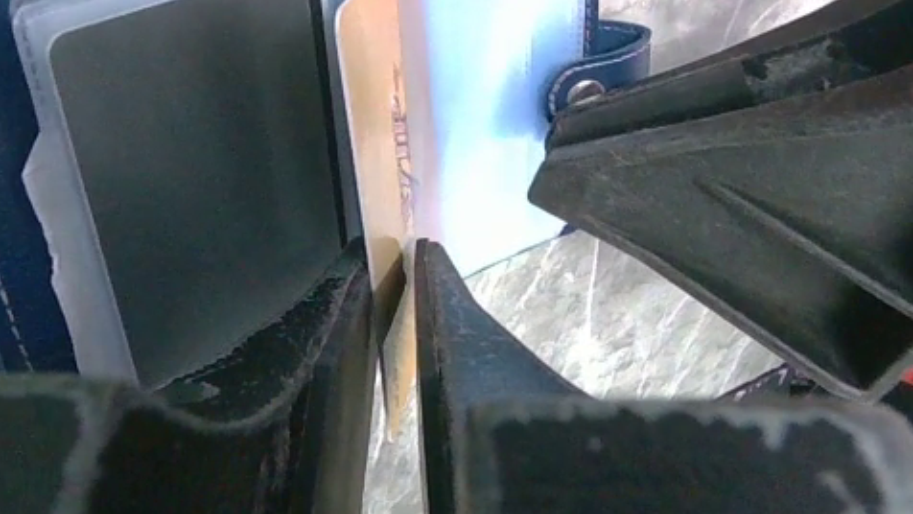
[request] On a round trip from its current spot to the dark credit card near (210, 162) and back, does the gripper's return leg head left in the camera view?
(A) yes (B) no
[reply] B
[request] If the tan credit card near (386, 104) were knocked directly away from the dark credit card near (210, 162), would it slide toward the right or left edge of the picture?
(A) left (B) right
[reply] B
